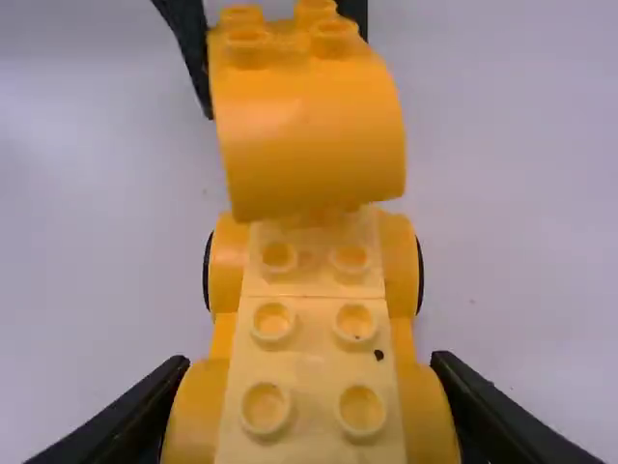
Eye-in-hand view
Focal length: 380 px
1. In the image from the wrist camera, what shift lines the gripper up on the yellow block at pixel (307, 111)?
[A] 0 centimetres left, 6 centimetres down
[B] 0 centimetres left, 6 centimetres up
[B] 0 centimetres left, 6 centimetres up
